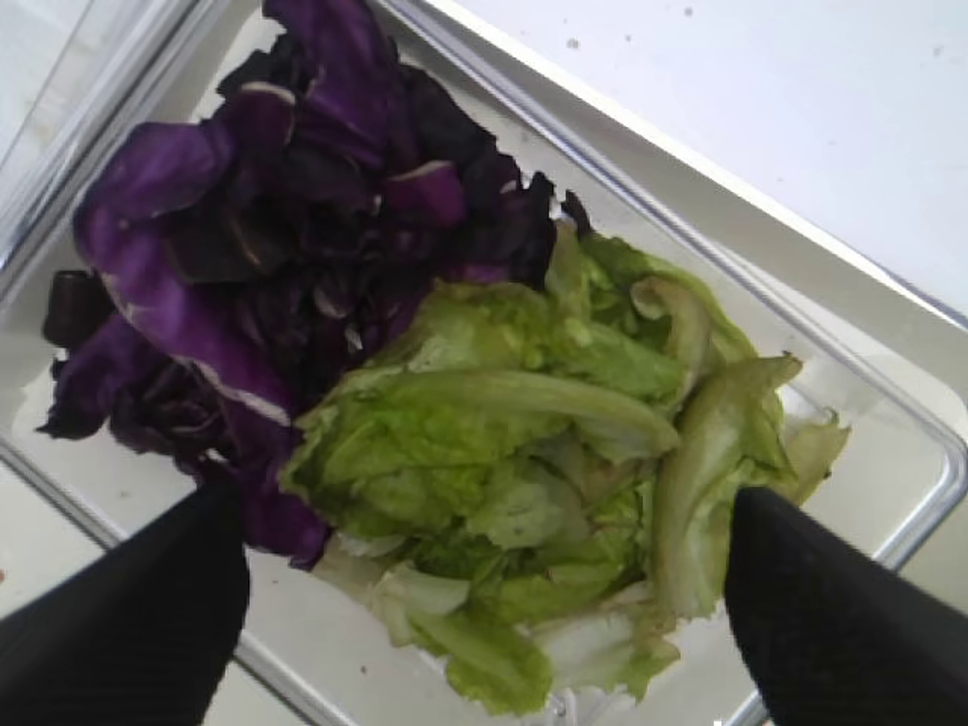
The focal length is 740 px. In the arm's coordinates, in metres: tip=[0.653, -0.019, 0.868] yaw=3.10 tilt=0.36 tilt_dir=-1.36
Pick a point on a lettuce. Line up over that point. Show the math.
Lettuce: at (545, 469)
Where the gripper would land: (508, 469)
Offset right in the picture ≈ 0.009 m
Offset up in the picture ≈ -0.001 m
Picture right, in the arm's axes = (cos(yaw), sin(yaw)) = (cos(3.10), sin(3.10)) = (-0.999, 0.042)
Picture up, in the arm's axes = (-sin(yaw), cos(yaw)) = (-0.042, -0.999)
Move = offset right × picture right + offset up × picture up = 0.009 × (-0.999, 0.042) + (-0.001) × (-0.042, -0.999) = (-0.009, 0.001) m
Target = tip + move = (0.653, -0.019) + (-0.009, 0.001) = (0.644, -0.018) m
Length of the move = √((-0.009)² + 0.001²) = 0.009 m
Already lined up (within 0.02 m)? 0.009 < 0.02, so yes
